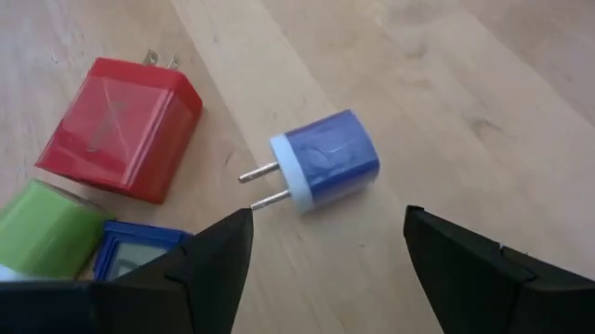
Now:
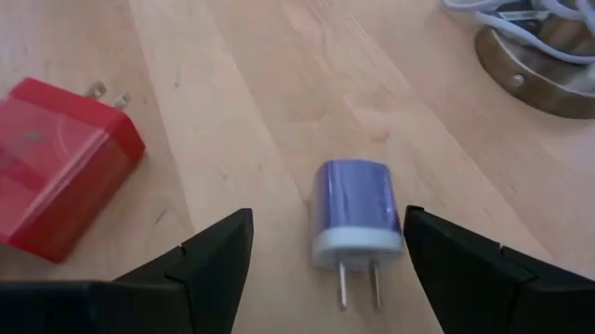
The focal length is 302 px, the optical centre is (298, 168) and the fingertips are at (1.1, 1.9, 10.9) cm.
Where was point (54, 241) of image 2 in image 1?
[152, 189]
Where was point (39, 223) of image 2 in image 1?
[140, 174]
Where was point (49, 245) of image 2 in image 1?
[150, 192]
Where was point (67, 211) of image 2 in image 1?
[157, 162]
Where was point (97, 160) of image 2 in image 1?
[168, 115]
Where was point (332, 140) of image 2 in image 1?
[368, 63]
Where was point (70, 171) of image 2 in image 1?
[152, 128]
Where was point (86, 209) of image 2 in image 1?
[170, 159]
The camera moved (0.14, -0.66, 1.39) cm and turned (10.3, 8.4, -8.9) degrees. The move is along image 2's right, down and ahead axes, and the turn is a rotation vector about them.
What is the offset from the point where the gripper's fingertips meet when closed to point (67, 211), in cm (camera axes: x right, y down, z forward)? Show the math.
In image 1: (157, 162)
Lens distortion: small, but the shift is too small to rely on once the turn is undone
Estimated depth ~ 10.2 cm
Right of the camera = (x - centre x) * depth / focal length = (67 - 298) * 10.2 / 302 = -7.8 cm
Down from the camera = (y - centre y) * depth / focal length = (211 - 168) * 10.2 / 302 = 1.5 cm
From the fingertips = (right, down, depth) - fingertips = (-7.8, 1.5, 10.2) - (1.1, 1.9, 10.9) = (-8.9, -0.4, -0.7) cm
Would closing now pinch that exact spot? no
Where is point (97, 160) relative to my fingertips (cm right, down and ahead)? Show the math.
In image 1: (168, 115)
Lens distortion: small
With the camera's turn undone = (168, 115) rotated by (-10.3, -8.4, 8.9) degrees = (122, 144)
Shift in x = 122 - 97 = 25 px
Pixels from centre = 122 - 298 = -176 px
Depth = (focal length * move right - pixels from centre * move ahead) / shift = (302 * 0.14 - (-176) * 1.39) / 25 = (42.28 - (-244.64)) / 25 = 286.92 / 25 = 11.5 cm
Right of the camera = (x - centre x) * depth / focal length = (97 - 298) * 11.5 / 302 = -7.7 cm
Down from the camera = (y - centre y) * depth / focal length = (160 - 168) * 11.5 / 302 = -0.3 cm
From the fingertips = (right, down, depth) - fingertips = (-7.7, -0.3, 11.5) - (1.1, 1.9, 10.9) = (-8.8, -2.2, 0.6) cm
Would closing now pinch that exact spot? no
